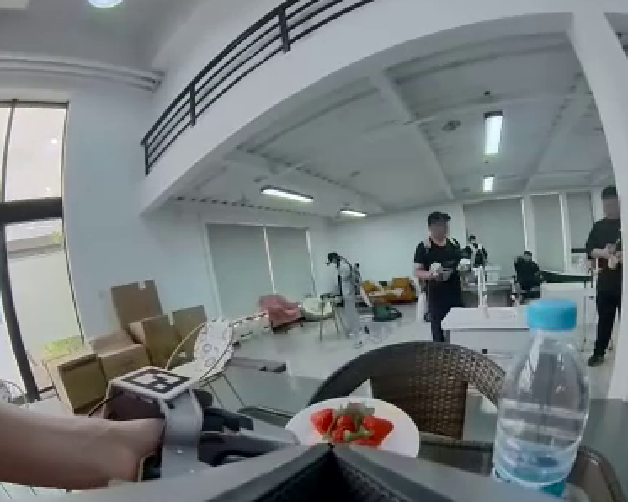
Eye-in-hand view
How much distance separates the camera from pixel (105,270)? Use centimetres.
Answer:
About 308.1 centimetres
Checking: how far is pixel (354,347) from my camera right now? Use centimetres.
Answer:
About 332.1 centimetres
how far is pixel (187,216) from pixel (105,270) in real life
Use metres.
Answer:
About 1.579 metres
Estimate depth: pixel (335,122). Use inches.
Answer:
About 107.7 inches
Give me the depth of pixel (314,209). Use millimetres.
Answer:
About 5876 millimetres
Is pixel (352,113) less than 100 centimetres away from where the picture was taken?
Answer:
Nope
